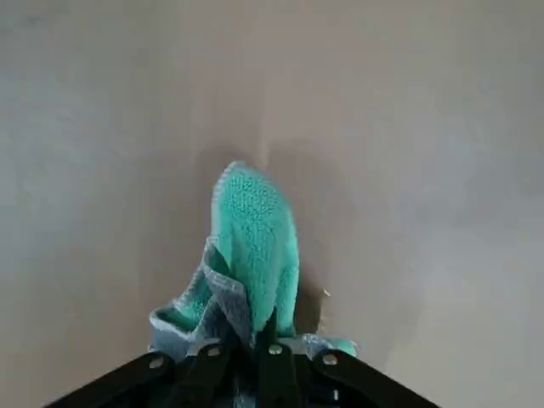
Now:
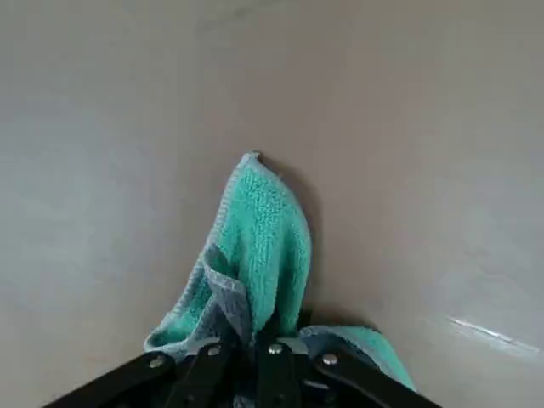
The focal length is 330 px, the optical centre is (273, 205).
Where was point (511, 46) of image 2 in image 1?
[247, 54]
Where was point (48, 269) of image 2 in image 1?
out of view
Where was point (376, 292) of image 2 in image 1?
[178, 249]
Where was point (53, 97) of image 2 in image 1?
out of view
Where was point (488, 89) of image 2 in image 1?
[236, 89]
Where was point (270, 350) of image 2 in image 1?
on the gripper
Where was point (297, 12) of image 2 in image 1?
[71, 19]
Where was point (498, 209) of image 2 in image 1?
hidden
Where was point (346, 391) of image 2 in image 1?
on the gripper
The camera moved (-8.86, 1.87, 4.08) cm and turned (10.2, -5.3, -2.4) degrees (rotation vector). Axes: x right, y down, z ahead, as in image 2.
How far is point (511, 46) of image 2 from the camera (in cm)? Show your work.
Same point in image 1: (247, 54)
Lens distortion: small
With the camera's turn undone = (247, 54) rotated by (-10.2, 5.3, 2.4) degrees = (283, 120)
Shift in x = 283 - 511 = -228 px
Pixels from centre = 283 - 273 = 10 px
Depth = (focal length * move right - pixels from centre * move ahead) / shift = (330 * (-8.86) - 10 * 4.08) / (-228) = (-2923.8 - 40.8) / (-228) = -2964.6 / (-228) = 13.0 cm
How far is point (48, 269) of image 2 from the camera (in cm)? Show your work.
Same point in image 1: out of view, so can't triangulate
Estimated depth: about 17.7 cm
